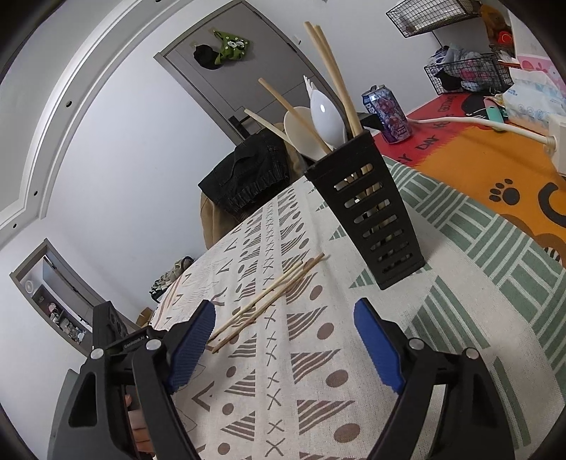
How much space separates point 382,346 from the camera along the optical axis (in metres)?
0.076

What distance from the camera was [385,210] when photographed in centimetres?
13.1

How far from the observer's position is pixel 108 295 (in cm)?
213.3

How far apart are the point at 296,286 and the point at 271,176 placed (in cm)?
41.5

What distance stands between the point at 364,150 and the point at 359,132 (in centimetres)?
1.2

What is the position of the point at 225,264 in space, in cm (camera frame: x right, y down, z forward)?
(-11.6, 4.4, 42.9)

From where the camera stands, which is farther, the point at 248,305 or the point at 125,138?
the point at 125,138

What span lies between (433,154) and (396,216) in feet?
0.750

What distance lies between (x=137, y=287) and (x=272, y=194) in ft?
7.713

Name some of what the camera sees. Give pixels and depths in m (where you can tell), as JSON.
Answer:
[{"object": "white cable", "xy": [478, 122]}, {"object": "black slotted utensil holder", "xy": [371, 209], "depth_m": 0.133}, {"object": "white spork", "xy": [320, 113], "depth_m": 0.135}, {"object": "drink can", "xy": [387, 115], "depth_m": 0.312}]

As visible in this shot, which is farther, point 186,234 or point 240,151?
point 186,234

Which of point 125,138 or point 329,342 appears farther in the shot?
point 125,138

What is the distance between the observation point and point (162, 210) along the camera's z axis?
68.13 inches

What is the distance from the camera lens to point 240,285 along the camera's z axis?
334mm

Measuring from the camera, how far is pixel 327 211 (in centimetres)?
31.8

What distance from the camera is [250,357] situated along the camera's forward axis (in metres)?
0.210

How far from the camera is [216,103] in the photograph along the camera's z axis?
1.366 metres

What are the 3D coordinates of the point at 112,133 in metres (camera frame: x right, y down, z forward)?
(-1.524, -0.969, 1.303)
